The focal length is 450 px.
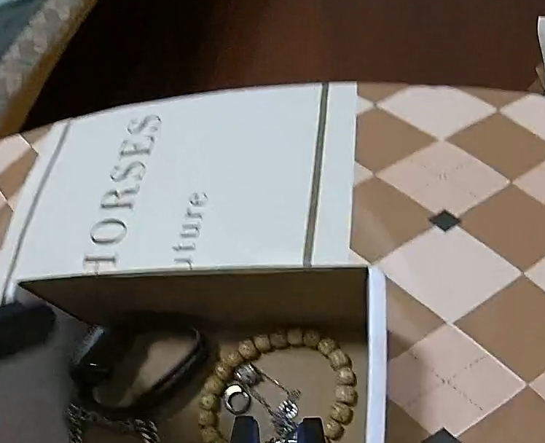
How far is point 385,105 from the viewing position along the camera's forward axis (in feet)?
0.96

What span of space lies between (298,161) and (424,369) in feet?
0.49

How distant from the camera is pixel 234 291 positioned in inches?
7.50

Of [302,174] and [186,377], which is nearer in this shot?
[186,377]

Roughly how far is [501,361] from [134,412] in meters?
0.19

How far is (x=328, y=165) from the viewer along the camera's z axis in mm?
277

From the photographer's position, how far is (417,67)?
3.136ft

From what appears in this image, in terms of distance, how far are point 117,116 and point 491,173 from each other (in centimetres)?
28.6

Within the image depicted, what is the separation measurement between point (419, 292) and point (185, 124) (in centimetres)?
20.7

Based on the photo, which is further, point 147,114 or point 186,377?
point 147,114

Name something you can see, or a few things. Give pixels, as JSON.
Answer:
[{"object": "bead bracelet", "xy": [346, 383]}]

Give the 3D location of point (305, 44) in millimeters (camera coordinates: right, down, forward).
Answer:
(80, -452, 1072)

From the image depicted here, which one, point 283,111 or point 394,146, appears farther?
point 283,111

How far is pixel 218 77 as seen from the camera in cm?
107.3

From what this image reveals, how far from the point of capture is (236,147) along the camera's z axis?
0.30 metres

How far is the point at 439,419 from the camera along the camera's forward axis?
0.19 m

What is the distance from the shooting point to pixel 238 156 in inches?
11.73

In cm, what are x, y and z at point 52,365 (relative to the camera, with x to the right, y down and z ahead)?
(-12.2, 7.3, 21.5)
